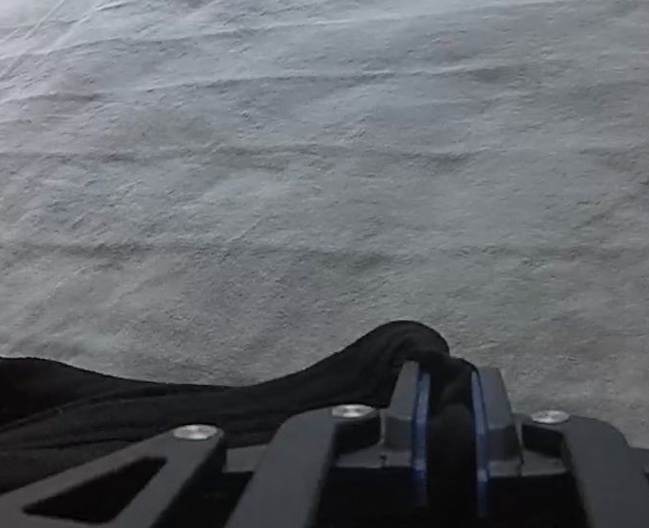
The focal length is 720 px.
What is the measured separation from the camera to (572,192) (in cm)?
24.2

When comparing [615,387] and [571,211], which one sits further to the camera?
[571,211]

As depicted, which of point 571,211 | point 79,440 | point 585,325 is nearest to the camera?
point 79,440

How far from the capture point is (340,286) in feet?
0.783

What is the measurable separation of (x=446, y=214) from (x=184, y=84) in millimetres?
185

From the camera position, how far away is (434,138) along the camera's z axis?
0.284m

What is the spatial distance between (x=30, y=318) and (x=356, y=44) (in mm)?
207

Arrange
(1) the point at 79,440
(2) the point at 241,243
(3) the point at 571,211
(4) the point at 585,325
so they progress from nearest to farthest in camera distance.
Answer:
(1) the point at 79,440 < (4) the point at 585,325 < (3) the point at 571,211 < (2) the point at 241,243

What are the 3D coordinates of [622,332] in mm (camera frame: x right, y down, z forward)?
(85, 21, 195)

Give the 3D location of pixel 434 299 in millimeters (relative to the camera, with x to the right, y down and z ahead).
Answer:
(34, 11, 224)

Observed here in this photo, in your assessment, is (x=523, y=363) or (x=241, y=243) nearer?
(x=523, y=363)

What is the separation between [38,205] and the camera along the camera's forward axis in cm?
32.3

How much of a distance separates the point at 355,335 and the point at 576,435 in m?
0.135

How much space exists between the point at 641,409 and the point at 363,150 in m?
0.158

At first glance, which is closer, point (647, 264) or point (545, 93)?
point (647, 264)

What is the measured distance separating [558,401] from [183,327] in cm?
12.5

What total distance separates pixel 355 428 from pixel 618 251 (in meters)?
0.151

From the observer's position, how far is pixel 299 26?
389 millimetres

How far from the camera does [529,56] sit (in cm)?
31.1

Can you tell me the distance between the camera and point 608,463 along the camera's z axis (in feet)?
0.262

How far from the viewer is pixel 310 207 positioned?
0.893 ft

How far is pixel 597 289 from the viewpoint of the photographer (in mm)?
209

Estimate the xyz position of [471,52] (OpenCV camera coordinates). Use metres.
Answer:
(0.068, -0.099, 0.325)
